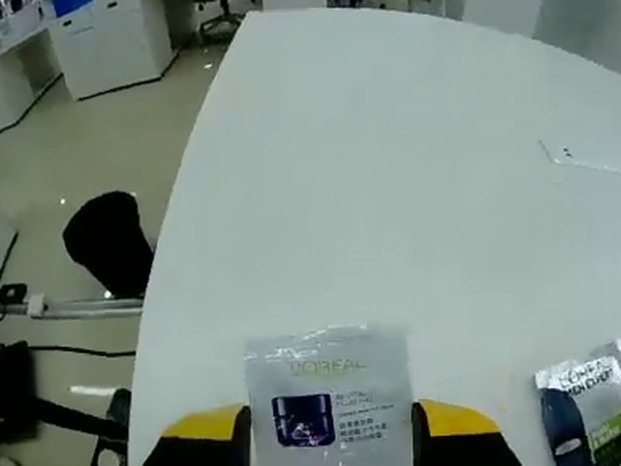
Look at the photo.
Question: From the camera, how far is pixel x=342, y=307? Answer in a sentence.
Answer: In this image, the depth of pixel x=342, y=307 is roughly 9.0 inches.

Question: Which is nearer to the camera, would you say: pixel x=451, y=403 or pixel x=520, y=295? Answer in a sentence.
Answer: Comparing pixel x=451, y=403 with pixel x=520, y=295, the nearer to the camera is pixel x=451, y=403.

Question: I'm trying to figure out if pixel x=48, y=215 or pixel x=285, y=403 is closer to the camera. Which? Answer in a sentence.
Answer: In this photo, of pixel x=48, y=215 and pixel x=285, y=403, the one closer to the camera is pixel x=285, y=403.

